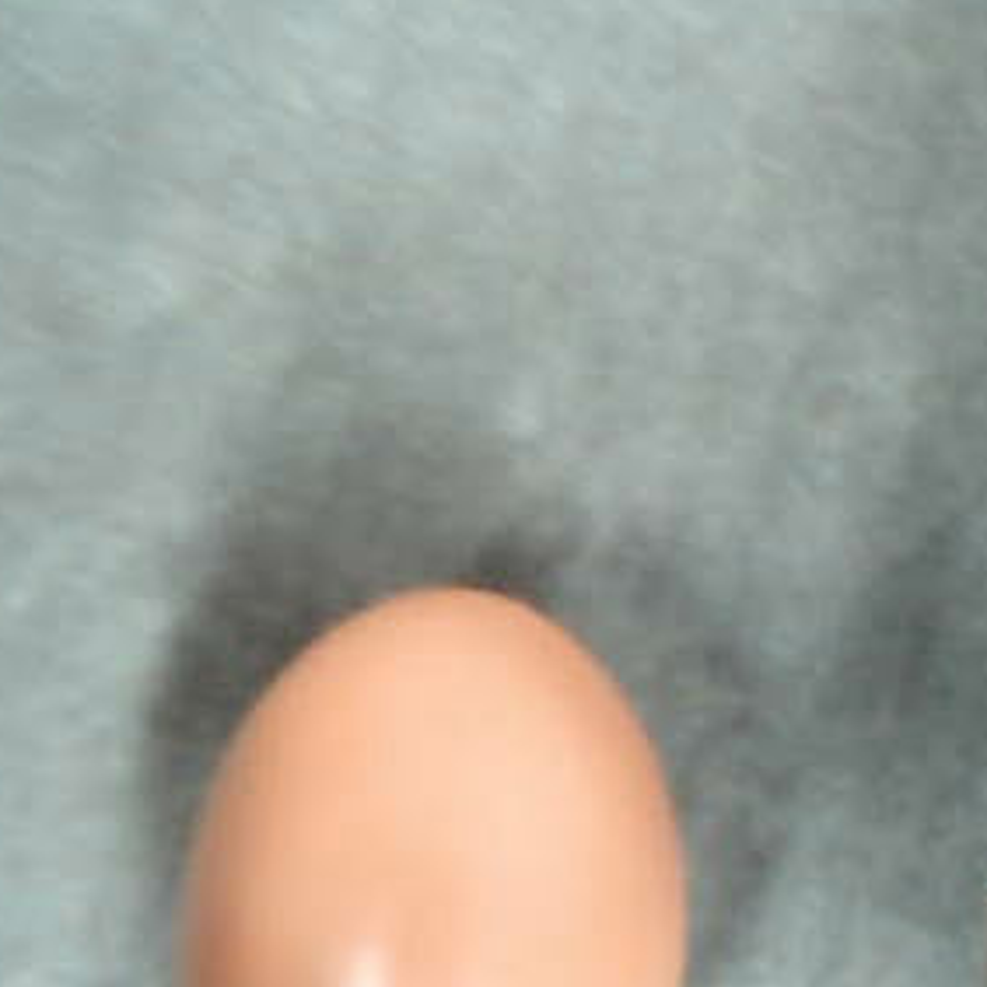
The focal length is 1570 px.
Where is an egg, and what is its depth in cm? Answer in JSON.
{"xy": [435, 946], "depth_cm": 11.9}
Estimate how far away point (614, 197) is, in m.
0.16
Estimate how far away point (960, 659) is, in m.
0.15
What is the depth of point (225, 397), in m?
0.16
